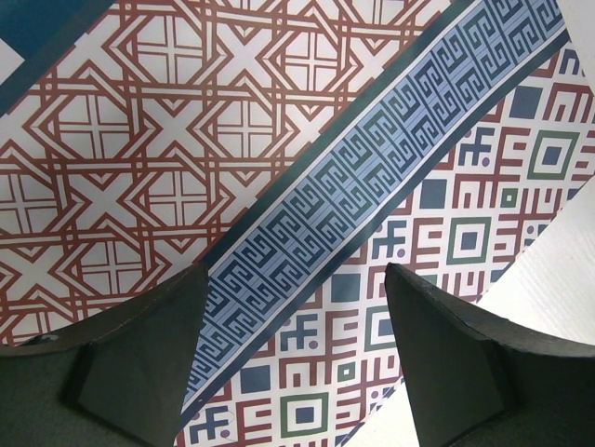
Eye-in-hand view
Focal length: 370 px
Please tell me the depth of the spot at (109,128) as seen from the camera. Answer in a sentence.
The z-distance from the camera to the spot at (109,128) is 13.0 cm.
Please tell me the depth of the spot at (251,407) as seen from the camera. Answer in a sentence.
The z-distance from the camera to the spot at (251,407) is 17.8 cm.
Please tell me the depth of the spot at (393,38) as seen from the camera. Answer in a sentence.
The z-distance from the camera to the spot at (393,38) is 15.0 cm.
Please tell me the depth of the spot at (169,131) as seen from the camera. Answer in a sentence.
The z-distance from the camera to the spot at (169,131) is 13.6 cm.
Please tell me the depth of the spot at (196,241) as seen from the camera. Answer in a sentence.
The z-distance from the camera to the spot at (196,241) is 15.0 cm.
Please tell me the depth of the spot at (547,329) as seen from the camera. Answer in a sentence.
The z-distance from the camera to the spot at (547,329) is 22.4 cm.
